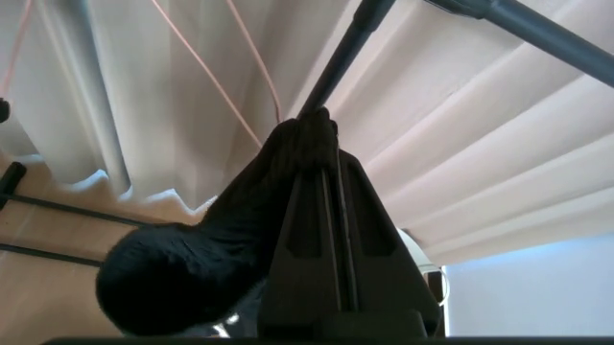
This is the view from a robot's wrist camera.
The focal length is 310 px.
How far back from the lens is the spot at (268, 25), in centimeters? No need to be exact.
56

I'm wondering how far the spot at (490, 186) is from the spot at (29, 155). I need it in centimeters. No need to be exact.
151

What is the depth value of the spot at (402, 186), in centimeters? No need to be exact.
87

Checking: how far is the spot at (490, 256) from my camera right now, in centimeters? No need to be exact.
124

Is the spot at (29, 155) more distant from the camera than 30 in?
yes

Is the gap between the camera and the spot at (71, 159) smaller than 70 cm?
no

